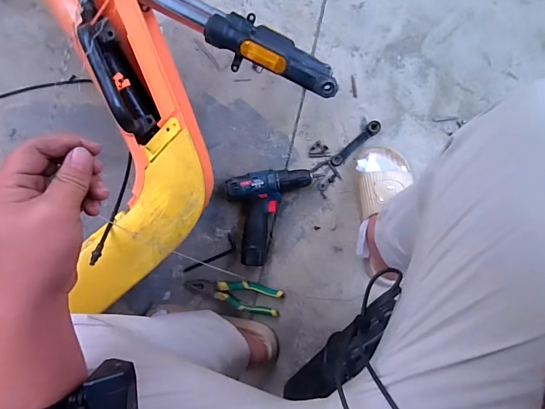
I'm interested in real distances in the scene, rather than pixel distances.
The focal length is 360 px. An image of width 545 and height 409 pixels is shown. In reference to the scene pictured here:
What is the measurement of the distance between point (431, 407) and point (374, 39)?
0.731 meters

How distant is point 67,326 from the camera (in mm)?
287

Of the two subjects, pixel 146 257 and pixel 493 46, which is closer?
pixel 146 257

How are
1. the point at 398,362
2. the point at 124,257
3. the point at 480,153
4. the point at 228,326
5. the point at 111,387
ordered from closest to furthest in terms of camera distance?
the point at 111,387, the point at 480,153, the point at 398,362, the point at 124,257, the point at 228,326

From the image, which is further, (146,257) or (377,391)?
(146,257)

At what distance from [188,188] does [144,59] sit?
0.187 metres

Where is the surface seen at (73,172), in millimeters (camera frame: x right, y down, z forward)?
(-159, -26, 281)

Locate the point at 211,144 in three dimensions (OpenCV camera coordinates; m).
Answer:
(-0.140, -0.136, 0.809)

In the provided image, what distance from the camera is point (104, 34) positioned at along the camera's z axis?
48.3 centimetres

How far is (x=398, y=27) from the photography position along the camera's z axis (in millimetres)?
793

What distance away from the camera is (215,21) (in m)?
0.532

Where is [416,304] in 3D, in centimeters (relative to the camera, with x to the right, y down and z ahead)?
(14.0, 9.7, 35.0)

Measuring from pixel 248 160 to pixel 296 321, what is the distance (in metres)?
0.371

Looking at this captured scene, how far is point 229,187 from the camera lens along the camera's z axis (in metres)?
0.756

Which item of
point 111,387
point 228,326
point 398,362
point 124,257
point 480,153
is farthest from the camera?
point 228,326

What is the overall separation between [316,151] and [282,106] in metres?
0.128

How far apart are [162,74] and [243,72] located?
1.132 feet

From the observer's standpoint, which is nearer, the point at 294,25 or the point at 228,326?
the point at 228,326

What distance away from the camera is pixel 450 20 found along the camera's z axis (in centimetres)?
78.9

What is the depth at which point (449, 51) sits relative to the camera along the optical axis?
0.789m

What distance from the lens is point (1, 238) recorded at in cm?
24.3

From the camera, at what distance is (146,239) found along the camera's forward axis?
0.517 metres

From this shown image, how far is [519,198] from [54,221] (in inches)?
13.29
